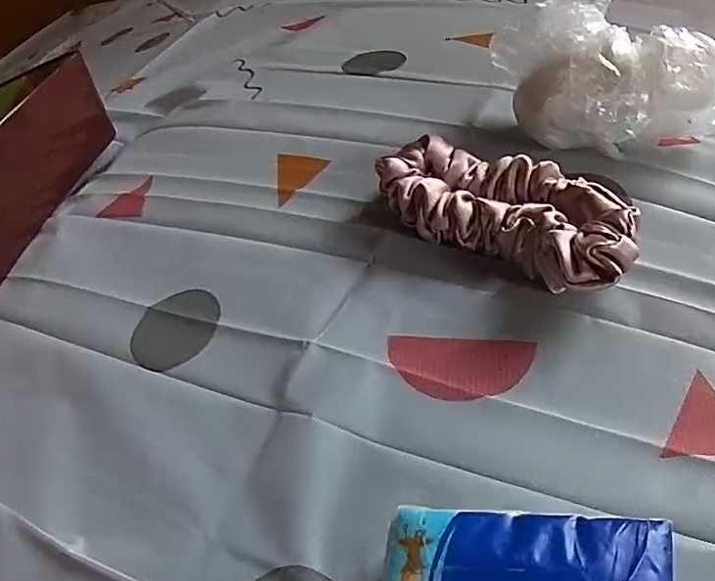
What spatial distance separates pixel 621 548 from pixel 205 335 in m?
0.129

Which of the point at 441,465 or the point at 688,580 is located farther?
the point at 441,465

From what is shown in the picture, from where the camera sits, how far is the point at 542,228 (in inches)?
6.09

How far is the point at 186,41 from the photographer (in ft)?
1.244

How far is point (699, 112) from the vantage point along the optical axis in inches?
7.03

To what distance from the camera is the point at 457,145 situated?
218mm

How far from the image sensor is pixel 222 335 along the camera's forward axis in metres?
0.173

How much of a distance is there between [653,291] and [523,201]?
0.154 ft

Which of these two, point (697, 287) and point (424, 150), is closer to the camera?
point (697, 287)

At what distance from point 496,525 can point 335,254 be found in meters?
0.110

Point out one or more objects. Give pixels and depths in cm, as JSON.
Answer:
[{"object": "pink satin scrunchie", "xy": [509, 213], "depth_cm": 16.5}]

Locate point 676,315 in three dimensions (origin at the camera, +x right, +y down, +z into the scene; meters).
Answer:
(0.085, 0.004, 0.147)

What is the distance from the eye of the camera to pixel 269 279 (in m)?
0.185

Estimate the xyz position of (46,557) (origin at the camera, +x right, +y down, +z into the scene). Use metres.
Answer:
(-0.088, 0.061, 0.136)

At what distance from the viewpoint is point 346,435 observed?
141 millimetres

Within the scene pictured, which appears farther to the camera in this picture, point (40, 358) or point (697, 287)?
point (40, 358)

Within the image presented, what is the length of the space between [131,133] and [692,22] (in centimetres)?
31.7

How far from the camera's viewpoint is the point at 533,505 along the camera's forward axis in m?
0.120
